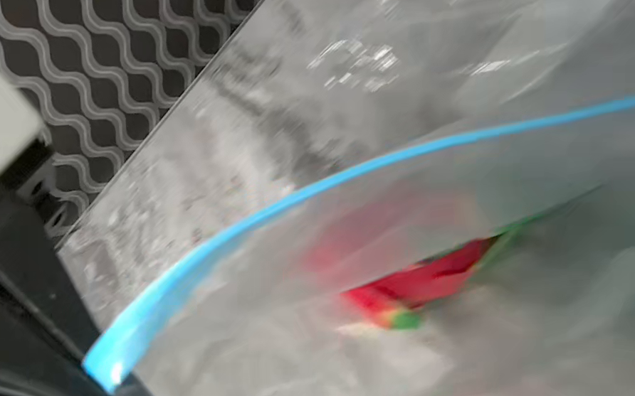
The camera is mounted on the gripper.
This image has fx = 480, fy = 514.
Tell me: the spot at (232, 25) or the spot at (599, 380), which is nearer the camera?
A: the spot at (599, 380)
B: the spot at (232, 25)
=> A
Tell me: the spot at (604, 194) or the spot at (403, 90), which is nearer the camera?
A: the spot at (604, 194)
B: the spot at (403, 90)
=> A
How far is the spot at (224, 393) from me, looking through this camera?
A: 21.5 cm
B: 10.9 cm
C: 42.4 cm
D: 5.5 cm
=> C
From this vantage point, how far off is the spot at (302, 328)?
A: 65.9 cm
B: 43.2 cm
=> B
